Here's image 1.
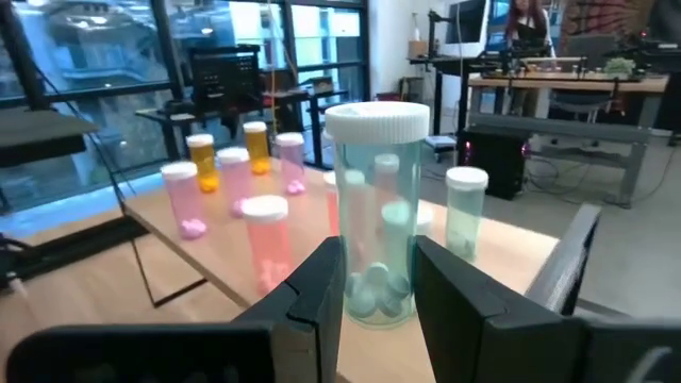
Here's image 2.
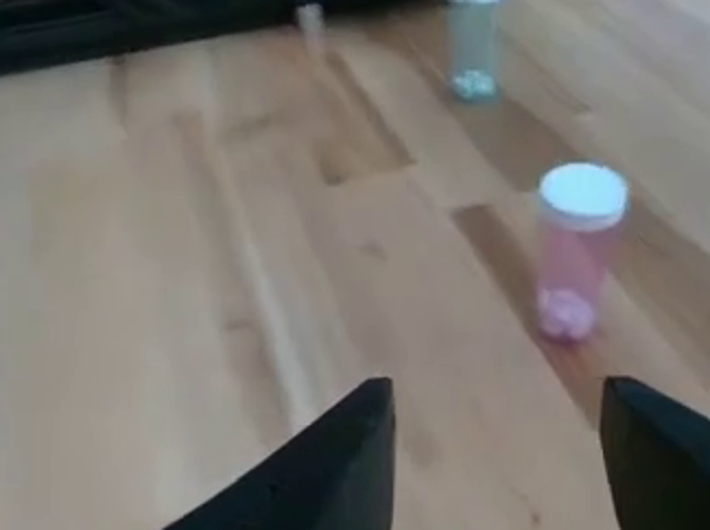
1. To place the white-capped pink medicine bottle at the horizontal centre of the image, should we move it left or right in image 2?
left
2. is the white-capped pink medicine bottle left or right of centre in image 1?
left
